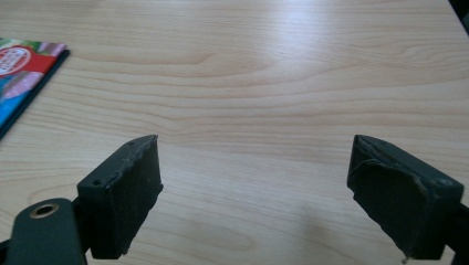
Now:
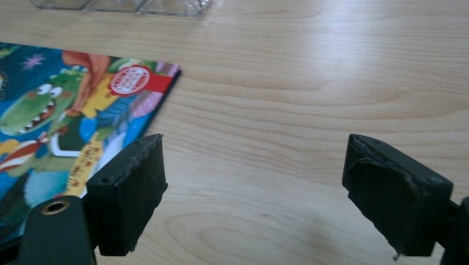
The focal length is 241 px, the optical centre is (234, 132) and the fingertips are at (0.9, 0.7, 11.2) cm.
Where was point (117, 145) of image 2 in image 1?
out of view
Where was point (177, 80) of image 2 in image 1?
[64, 60]
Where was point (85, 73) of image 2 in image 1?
out of view
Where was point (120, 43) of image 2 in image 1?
[7, 24]
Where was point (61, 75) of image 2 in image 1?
out of view
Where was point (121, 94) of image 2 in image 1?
out of view
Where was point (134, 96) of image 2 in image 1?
[10, 77]
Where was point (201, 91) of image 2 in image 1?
[88, 69]
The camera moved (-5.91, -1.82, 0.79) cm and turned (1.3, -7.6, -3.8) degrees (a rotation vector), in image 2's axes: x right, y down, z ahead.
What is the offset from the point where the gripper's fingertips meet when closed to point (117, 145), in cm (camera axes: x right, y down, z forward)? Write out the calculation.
In image 1: out of view, so can't triangulate
Depth by eye ≈ 16.6 cm
Right of the camera = (x - centre x) * depth / focal length = (117 - 234) * 16.6 / 241 = -8.1 cm
Down from the camera = (y - centre y) * depth / focal length = (145 - 132) * 16.6 / 241 = 0.9 cm
From the fingertips = (right, down, depth) - fingertips = (-8.1, 0.9, 16.6) - (0.9, 0.7, 11.2) = (-9.0, 0.2, 5.4) cm
Would closing now pinch that exact spot? no
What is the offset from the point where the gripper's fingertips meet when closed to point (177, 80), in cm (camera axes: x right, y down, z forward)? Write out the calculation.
In image 1: (64, 60)
Lens distortion: small
With the camera's turn undone = (64, 60) rotated by (-1.3, 7.6, 3.8) degrees = (113, 62)
Parallax in x = 113 - 177 = -64 px
Pixels from centre = 113 - 234 = -121 px
Depth = (focal length * move right - pixels from centre * move ahead) / parallax = (241 * (-5.91) - (-121) * 0.79) / (-64) = (-1424.31 - (-95.59)) / (-64) = -1328.72 / (-64) = 20.8 cm
Right of the camera = (x - centre x) * depth / focal length = (177 - 234) * 20.8 / 241 = -4.9 cm
Down from the camera = (y - centre y) * depth / focal length = (80 - 132) * 20.8 / 241 = -4.5 cm
From the fingertips = (right, down, depth) - fingertips = (-4.9, -4.5, 20.8) - (0.9, 0.7, 11.2) = (-5.8, -5.2, 9.6) cm
Would closing now pinch that exact spot? no
